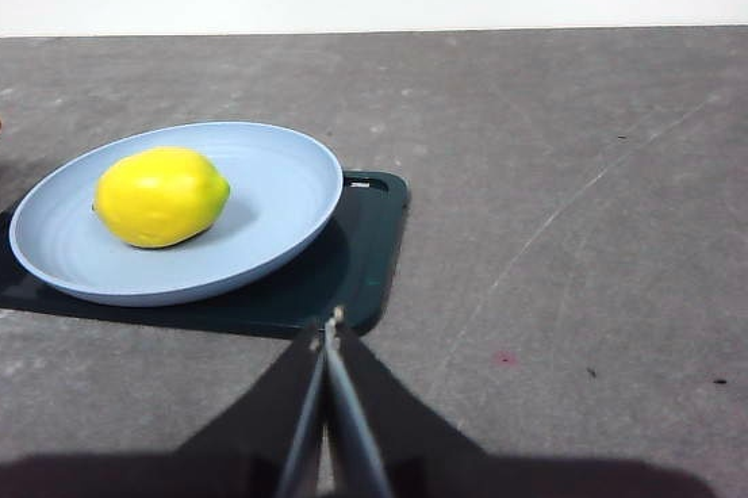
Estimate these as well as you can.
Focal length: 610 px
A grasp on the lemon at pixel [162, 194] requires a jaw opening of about 0.070 m.
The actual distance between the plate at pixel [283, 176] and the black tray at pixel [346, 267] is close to 0.099 m.
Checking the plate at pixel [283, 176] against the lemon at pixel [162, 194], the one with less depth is the lemon.
